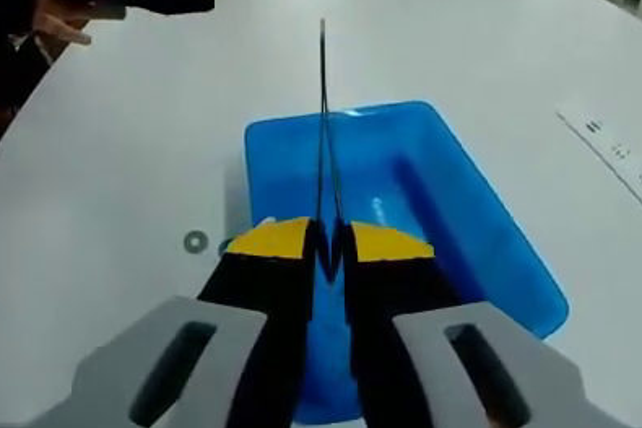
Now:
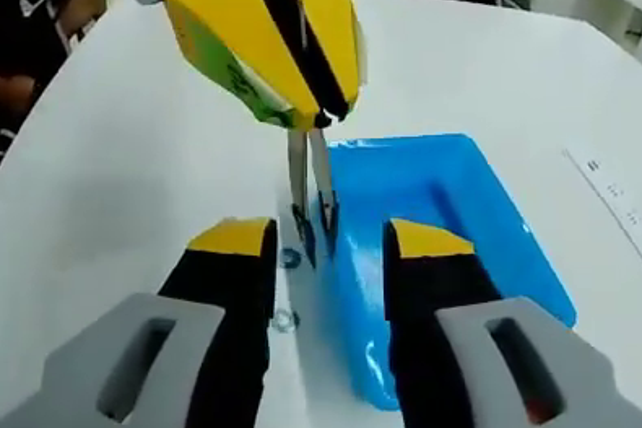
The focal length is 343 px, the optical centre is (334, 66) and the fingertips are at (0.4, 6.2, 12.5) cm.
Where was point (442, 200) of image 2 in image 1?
[406, 175]
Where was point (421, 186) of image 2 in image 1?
[382, 160]
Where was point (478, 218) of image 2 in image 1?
[448, 194]
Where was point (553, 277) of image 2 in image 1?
[536, 259]
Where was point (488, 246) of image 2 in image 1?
[460, 225]
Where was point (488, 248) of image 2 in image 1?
[461, 227]
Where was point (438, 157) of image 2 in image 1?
[397, 127]
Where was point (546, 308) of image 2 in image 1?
[516, 307]
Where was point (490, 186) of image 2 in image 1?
[452, 155]
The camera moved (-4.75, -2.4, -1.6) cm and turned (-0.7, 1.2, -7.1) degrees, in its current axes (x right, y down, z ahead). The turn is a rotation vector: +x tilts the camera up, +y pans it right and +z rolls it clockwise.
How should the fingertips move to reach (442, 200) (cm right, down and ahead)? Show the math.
Same point in image 1: (406, 175)
Lens distortion: too large to triangulate
Depth by eye ≈ 24.7 cm
Right of the camera ≈ 8.6 cm
Down from the camera ≈ 10.6 cm
Offset = (right, down, depth) - fingertips = (8.6, 10.6, 24.7) - (0.4, 6.2, 12.5) = (8.2, 4.4, 12.2) cm
Between the fingers? no
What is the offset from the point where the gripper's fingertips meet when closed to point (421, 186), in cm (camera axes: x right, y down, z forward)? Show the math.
Same point in image 1: (382, 160)
Lens distortion: too large to triangulate
Depth by eye ≈ 25.5 cm
Right of the camera ≈ 7.0 cm
Down from the camera ≈ 9.5 cm
Offset = (right, down, depth) - fingertips = (7.0, 9.5, 25.5) - (0.4, 6.2, 12.5) = (6.6, 3.3, 13.0) cm
Between the fingers? no
